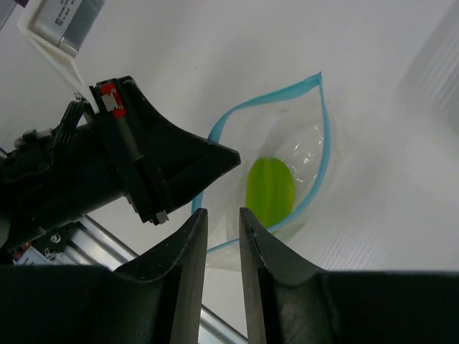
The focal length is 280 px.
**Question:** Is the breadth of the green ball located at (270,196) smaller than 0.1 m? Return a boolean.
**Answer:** True

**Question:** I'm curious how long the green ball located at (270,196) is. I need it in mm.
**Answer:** 87 mm.

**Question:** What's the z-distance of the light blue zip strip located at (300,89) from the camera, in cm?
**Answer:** 38.3 cm.

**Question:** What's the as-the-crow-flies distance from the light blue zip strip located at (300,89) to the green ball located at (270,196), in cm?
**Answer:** 16.0 cm.

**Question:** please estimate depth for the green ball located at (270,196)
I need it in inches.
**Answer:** 13.0 in.

